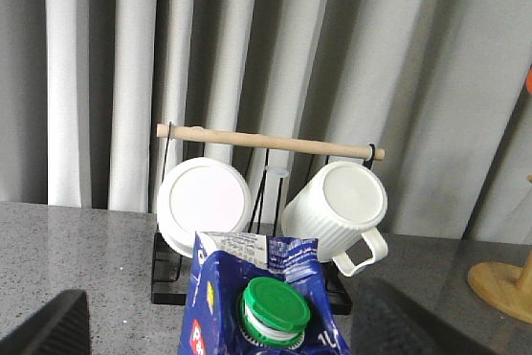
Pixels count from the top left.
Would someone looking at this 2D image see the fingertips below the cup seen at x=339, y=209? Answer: Yes
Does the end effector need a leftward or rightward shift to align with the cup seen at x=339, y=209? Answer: Right
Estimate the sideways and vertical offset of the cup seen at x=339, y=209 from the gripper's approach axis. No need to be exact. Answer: 11 cm to the right, 9 cm down
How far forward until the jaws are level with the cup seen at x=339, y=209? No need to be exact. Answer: 32 cm
